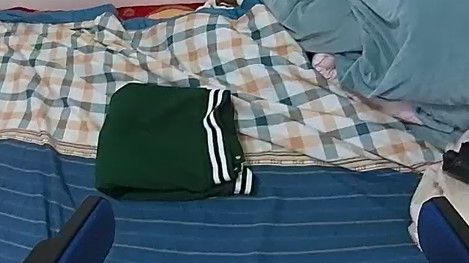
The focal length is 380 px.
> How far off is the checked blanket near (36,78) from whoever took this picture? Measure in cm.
114.1 centimeters
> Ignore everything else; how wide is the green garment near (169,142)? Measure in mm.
381 millimeters
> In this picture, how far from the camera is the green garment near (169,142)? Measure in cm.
96.9 centimeters
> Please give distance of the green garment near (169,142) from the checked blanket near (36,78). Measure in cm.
59.5 centimeters
